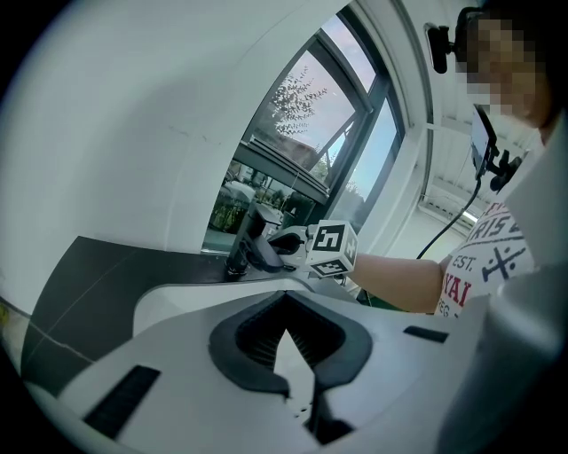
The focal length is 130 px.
<question>ok so the faucet at (245, 241) and the point at (370, 234), which one is further away from the camera in this shot</question>
<answer>The point at (370, 234)</answer>
<question>The point at (312, 220) from the faucet at (245, 241), distance?</question>
<answer>829 mm</answer>
<question>How far does the point at (216, 285) sit from the point at (261, 285)?</question>
<answer>126 mm</answer>
<question>how far between the point at (388, 169) and the point at (247, 246)</question>
<answer>1995 mm</answer>
<question>the depth at the point at (247, 246)?</question>
<answer>276 mm</answer>
<question>Say the depth of the point at (312, 220).</question>
<answer>1049 mm</answer>
<question>What's the depth of the point at (260, 146) in this frame?</question>
<answer>548 mm</answer>
